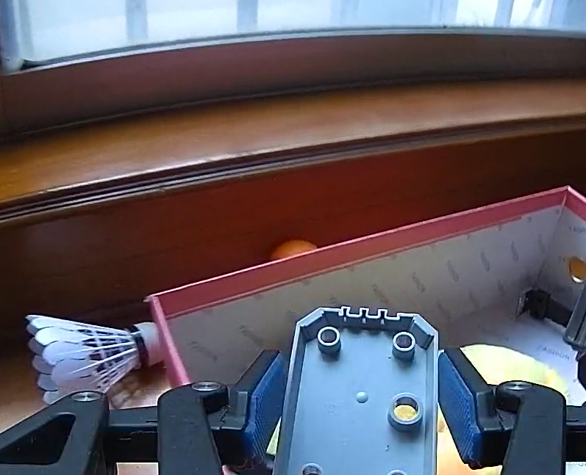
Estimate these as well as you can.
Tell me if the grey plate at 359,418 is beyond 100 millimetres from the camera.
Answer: yes
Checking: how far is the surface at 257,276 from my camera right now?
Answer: 27.2 centimetres
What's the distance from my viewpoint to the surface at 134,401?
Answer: 31.5 centimetres
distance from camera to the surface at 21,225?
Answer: 31.3 centimetres
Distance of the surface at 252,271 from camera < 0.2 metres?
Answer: no
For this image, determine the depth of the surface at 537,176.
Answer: 46.5 centimetres
